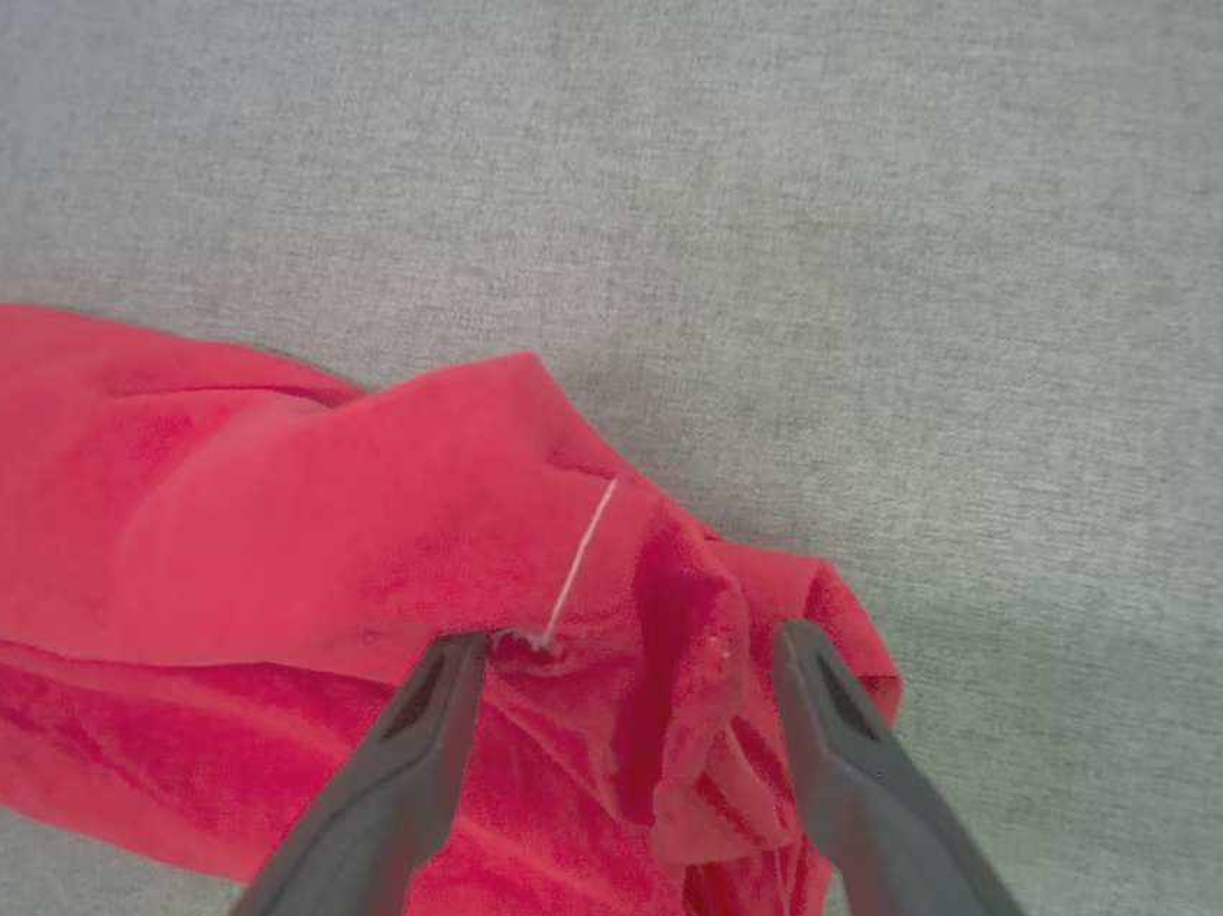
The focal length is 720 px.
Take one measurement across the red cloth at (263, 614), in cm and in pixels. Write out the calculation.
Real size ≈ 11.6 cm
Edges: (181, 866), (340, 382)
Apparent size = √((340 - 181)² + (866 - 382)²) = 509 px
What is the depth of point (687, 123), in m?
0.174
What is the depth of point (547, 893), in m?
0.146
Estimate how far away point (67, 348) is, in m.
0.169
